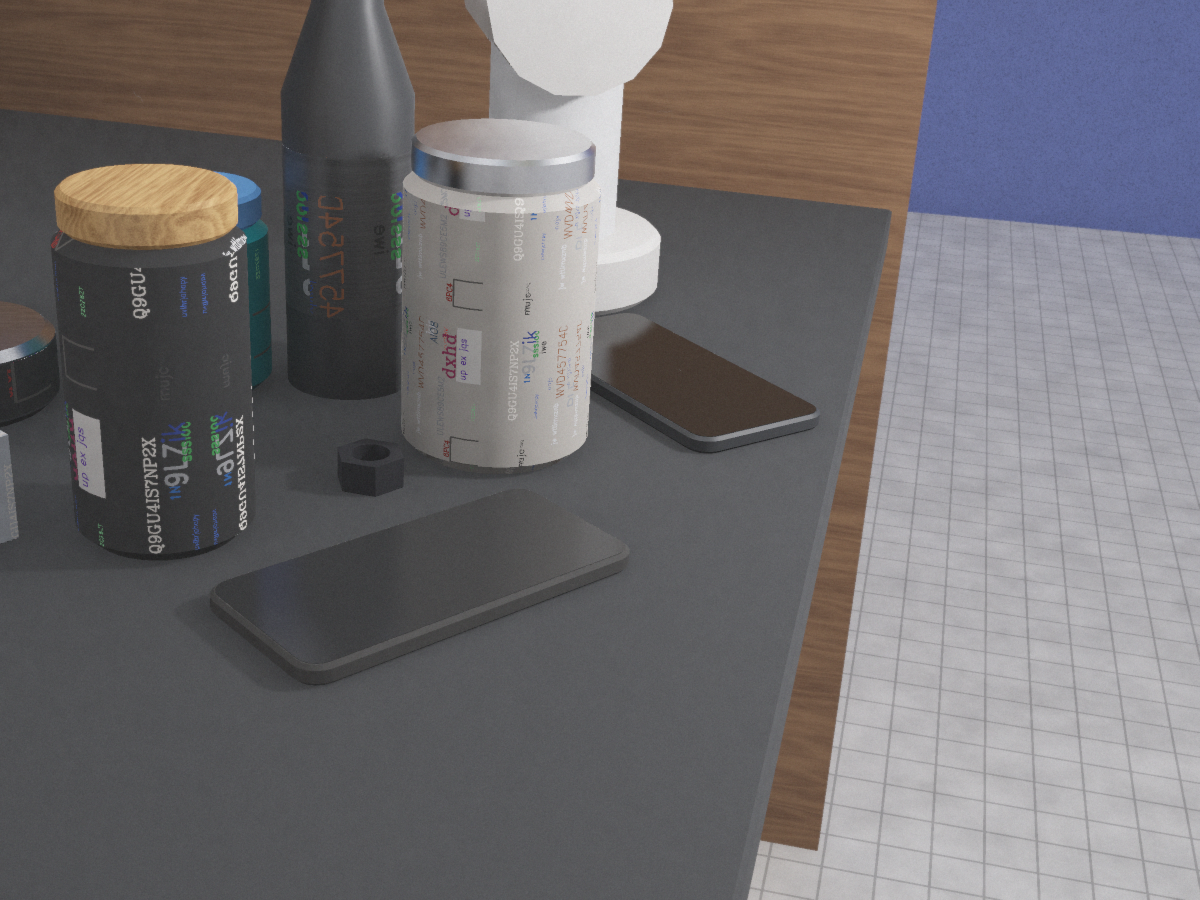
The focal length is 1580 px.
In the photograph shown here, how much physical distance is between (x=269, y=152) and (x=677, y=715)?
29.89 inches

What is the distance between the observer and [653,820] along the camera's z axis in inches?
18.41

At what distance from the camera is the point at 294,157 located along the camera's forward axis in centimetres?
70.6

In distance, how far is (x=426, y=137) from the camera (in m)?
0.649

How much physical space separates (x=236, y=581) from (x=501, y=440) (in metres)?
0.143

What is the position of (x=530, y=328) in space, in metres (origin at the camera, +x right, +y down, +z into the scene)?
(-0.028, -0.050, 0.649)

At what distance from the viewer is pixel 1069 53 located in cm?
323.8

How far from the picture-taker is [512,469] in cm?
67.5

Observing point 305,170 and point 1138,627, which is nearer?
point 305,170

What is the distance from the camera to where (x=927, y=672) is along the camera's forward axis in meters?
1.697

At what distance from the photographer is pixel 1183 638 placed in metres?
1.796

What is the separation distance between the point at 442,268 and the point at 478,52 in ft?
1.966

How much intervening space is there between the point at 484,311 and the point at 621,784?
0.231 metres

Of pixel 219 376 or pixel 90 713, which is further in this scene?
pixel 219 376

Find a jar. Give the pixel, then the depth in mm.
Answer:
(498,293), 640 mm

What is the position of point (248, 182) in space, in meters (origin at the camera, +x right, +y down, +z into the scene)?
(-0.162, -0.123, 0.728)

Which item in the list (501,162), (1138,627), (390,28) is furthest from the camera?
(1138,627)

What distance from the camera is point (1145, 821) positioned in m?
1.478
